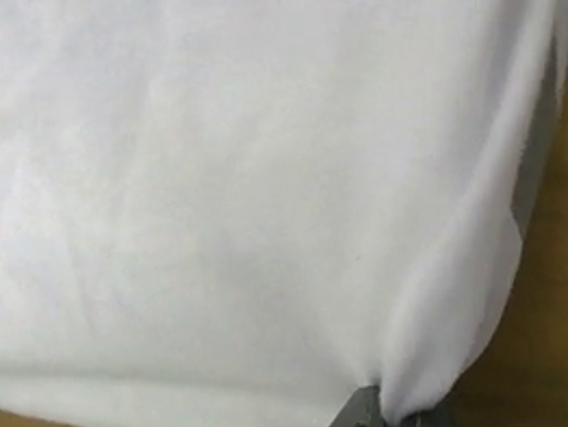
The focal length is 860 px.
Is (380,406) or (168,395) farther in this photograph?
(168,395)

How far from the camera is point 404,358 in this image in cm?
13.7

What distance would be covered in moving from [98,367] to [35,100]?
5.3 centimetres

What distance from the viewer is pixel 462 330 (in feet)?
0.441

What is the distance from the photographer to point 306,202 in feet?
0.479

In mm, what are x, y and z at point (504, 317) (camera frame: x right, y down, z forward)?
(37, 17, 140)

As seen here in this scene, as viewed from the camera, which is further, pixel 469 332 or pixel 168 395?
pixel 168 395

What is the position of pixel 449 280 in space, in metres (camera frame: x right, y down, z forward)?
(0.026, 0.011, 0.133)

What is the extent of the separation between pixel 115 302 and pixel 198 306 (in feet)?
0.058

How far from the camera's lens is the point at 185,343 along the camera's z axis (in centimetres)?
16.6

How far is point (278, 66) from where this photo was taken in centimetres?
14.2

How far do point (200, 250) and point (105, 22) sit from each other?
4.1 cm

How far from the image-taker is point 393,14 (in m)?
0.130

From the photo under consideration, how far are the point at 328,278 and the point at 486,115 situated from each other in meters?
0.040

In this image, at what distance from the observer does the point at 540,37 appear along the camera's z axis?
12.0 cm

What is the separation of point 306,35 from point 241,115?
18mm

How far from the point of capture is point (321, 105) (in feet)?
0.460

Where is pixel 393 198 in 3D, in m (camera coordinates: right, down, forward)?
(0.018, -0.002, 0.137)

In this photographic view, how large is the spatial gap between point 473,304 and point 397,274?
14 millimetres

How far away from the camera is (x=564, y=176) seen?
0.127 metres

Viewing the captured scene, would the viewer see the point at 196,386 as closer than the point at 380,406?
No
